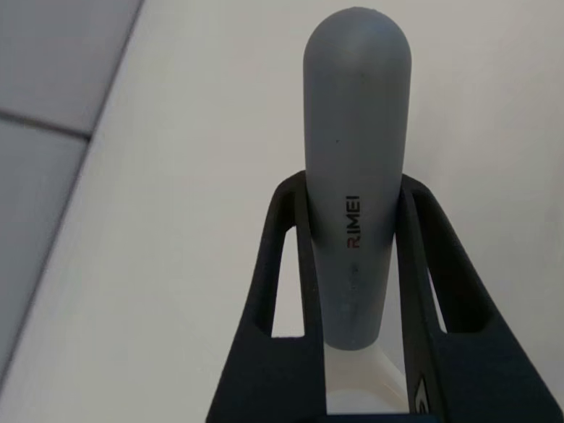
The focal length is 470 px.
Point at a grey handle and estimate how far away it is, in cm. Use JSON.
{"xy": [356, 55], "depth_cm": 9.0}
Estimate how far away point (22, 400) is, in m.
0.281
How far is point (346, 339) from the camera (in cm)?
14.5
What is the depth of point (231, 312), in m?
0.249
